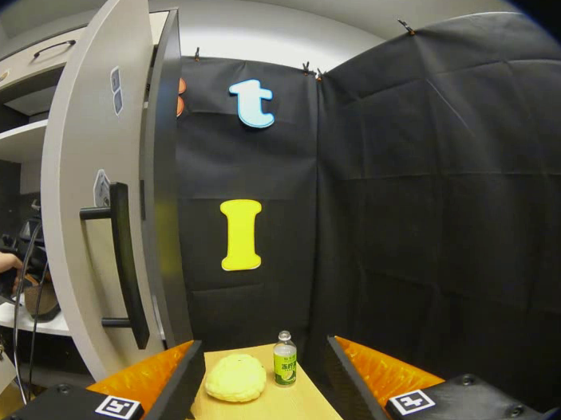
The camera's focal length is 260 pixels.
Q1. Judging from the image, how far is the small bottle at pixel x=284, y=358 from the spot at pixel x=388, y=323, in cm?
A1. I'd say 43.9 centimetres.

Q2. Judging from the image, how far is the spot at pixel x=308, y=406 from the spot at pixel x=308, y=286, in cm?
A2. I'd say 70.9 centimetres.

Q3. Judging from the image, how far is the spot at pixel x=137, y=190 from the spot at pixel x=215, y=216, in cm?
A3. I'd say 67.4 centimetres.

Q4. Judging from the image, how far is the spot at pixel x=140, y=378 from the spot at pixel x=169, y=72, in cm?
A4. I'd say 58.0 centimetres.

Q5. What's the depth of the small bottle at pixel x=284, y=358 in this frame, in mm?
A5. 581 millimetres or so.

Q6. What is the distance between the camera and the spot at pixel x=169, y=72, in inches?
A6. 17.2 inches, roughly.

